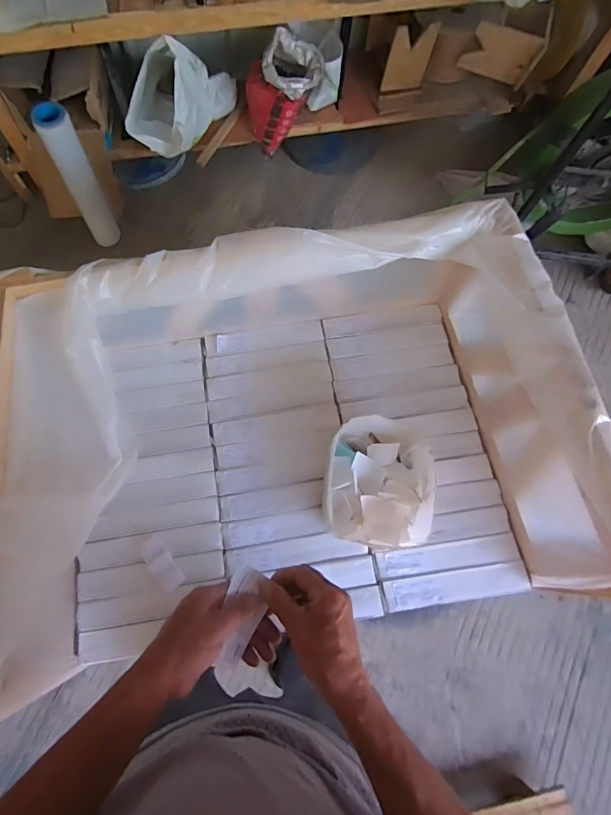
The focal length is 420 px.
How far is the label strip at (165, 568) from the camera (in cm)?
90.3
